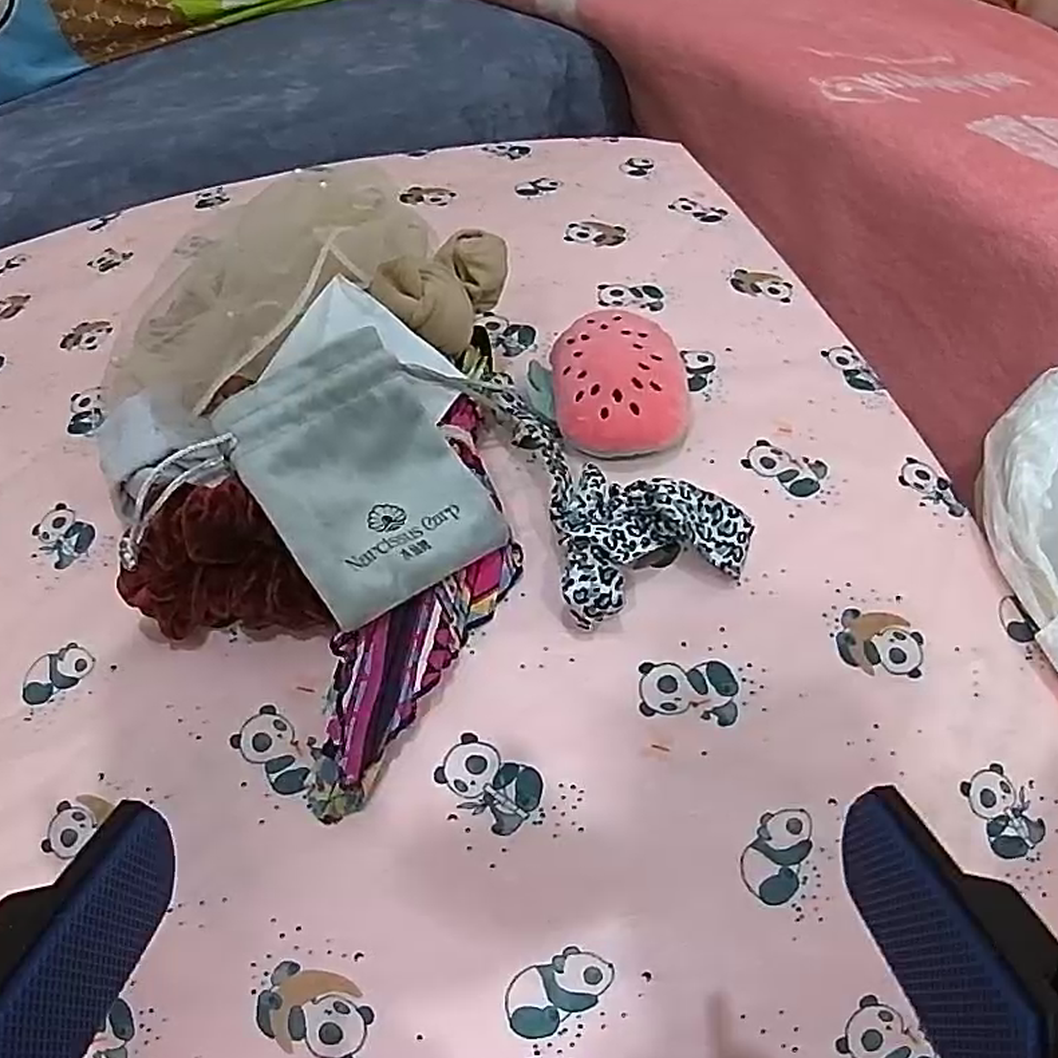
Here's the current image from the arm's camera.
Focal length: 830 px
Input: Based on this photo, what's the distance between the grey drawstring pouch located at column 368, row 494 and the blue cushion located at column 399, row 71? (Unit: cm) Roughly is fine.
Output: 62 cm
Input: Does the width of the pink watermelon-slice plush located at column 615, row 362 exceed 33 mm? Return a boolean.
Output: true
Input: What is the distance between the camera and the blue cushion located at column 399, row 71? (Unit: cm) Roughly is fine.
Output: 70 cm.
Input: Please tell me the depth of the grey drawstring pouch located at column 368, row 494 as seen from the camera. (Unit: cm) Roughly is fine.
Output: Close to 29 cm.
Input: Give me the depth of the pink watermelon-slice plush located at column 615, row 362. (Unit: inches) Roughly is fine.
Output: 13 in, roughly.
